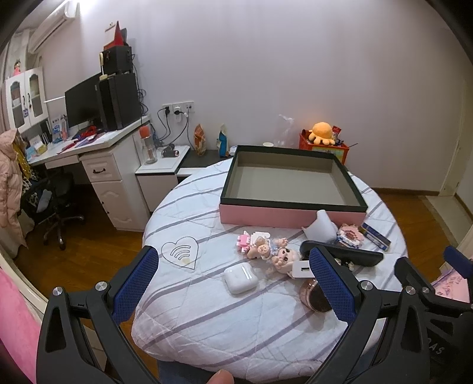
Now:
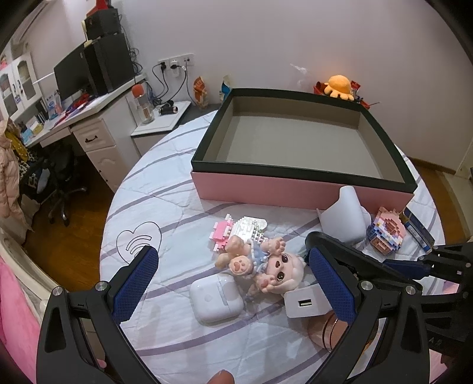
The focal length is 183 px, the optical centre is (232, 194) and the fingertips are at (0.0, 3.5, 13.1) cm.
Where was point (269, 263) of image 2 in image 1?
[279, 251]
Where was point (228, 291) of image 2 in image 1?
[249, 273]
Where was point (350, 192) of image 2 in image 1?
[324, 214]
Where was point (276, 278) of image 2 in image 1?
[283, 259]
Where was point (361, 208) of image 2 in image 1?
[332, 224]
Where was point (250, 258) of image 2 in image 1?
[268, 246]
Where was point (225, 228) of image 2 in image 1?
[246, 238]
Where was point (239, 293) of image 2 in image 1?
[255, 274]
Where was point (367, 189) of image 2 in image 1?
[334, 212]
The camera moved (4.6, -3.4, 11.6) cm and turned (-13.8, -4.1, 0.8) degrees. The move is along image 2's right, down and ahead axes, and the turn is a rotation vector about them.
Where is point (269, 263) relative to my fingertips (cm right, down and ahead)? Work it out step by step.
Match in image 1: (279, 251)
Lens distortion: small
Corrected for the turn = (279, 251) rotated by (13.8, 4.1, -0.8) degrees = (291, 205)
Disparity in y = 205 - 263 = -58 px
Pixels from centre = 205 - 194 = 11 px
Depth = (focal length * move down - pixels from centre * move ahead) / disparity = (183 * (-3.4) - 11 * 11.6) / (-58) = (-622.2 - 127.6) / (-58) = -749.8 / (-58) = 12.9 cm
Right of the camera ~ 2.8 cm
Down from the camera ~ 5.3 cm
From the fingertips = (right, down, depth) - fingertips = (2.8, 5.3, 12.9) - (0.0, 3.5, 13.1) = (2.8, 1.8, -0.2) cm
Between the fingers? maybe
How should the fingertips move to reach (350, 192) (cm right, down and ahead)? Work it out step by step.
Match in image 1: (324, 214)
Lens distortion: too large to triangulate
Depth by eye ~ 15.3 cm
Right of the camera ~ 11.7 cm
Down from the camera ~ -0.2 cm
From the fingertips = (right, down, depth) - fingertips = (11.7, -0.2, 15.3) - (0.0, 3.5, 13.1) = (11.7, -3.7, 2.2) cm
Between the fingers? no
